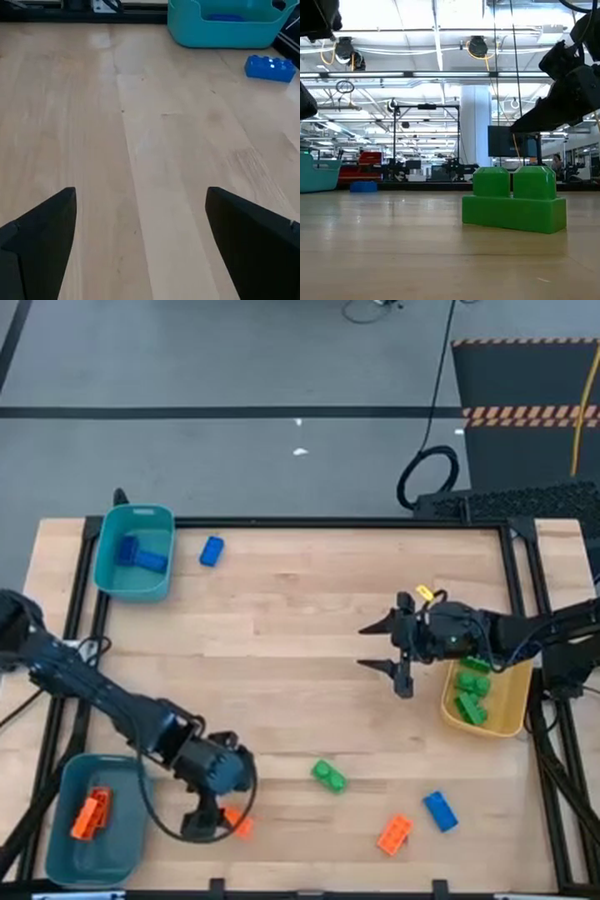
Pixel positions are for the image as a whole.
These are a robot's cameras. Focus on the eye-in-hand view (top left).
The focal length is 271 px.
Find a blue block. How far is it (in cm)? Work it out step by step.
Pixel: (270, 67)
Opposite edges: (268, 79), (271, 56)
Span in the image = sqrt((271 - 268)^2 + (79 - 56)^2) = 23 px
Physical span: about 3.4 cm
Distance from the camera = focal length * physical span / span in the image = 271 * 3.4 / 23 = 40.1 cm
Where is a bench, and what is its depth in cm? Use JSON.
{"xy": [164, 125], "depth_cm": 30.6}
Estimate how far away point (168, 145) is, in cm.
28.3
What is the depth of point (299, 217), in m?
0.225
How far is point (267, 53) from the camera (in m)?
0.463
